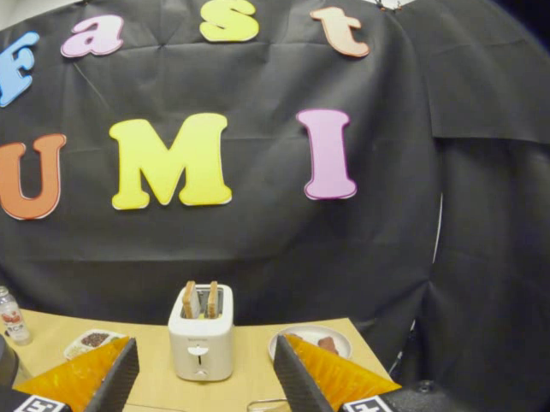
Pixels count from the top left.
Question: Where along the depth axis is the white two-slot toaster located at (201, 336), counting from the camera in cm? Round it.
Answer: roughly 43 cm

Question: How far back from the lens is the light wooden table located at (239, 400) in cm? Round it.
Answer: roughly 41 cm

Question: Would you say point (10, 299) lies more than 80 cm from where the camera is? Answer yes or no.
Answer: no

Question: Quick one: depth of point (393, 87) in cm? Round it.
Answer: roughly 91 cm

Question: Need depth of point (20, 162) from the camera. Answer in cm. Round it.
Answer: roughly 61 cm

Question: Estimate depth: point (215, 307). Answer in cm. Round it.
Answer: roughly 53 cm

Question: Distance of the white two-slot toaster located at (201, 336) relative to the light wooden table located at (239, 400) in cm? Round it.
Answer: roughly 18 cm

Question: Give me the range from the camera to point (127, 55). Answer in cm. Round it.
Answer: roughly 71 cm

